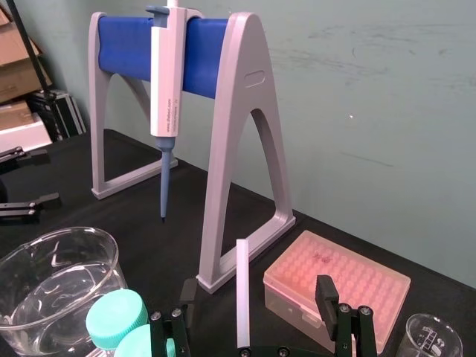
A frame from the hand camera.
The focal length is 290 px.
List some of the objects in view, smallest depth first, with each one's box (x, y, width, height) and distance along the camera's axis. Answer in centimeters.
- clear glass beaker: [0, 228, 126, 129], 25.0 cm
- small glass beaker: [396, 314, 67, 43], 25.5 cm
- pipette stand: [197, 13, 98, 280], 25.6 cm
- white pipette: [148, 0, 39, 222], 26.4 cm
- pink pipette tip box: [263, 231, 148, 123], 27.8 cm
- pipette stand: [89, 13, 72, 186], 42.5 cm
- brown cardboard box: [0, 101, 34, 29], 140.9 cm
- brown cardboard box: [0, 22, 40, 81], 143.4 cm

